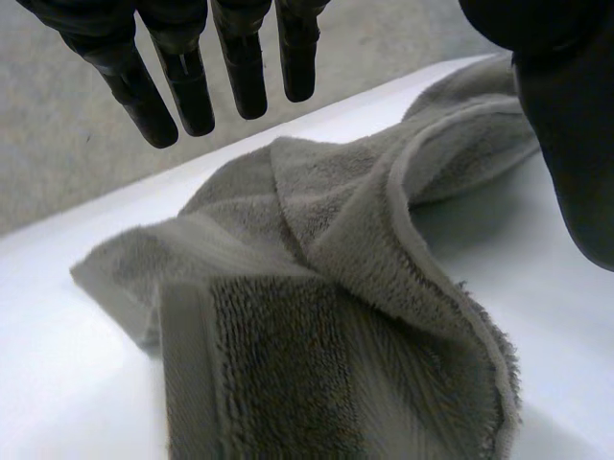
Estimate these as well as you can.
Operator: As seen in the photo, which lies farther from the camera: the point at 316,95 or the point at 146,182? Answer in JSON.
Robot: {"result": "point at 316,95"}
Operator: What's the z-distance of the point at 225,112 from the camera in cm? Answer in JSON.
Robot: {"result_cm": 76.2}
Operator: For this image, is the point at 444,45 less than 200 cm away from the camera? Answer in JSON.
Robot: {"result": true}
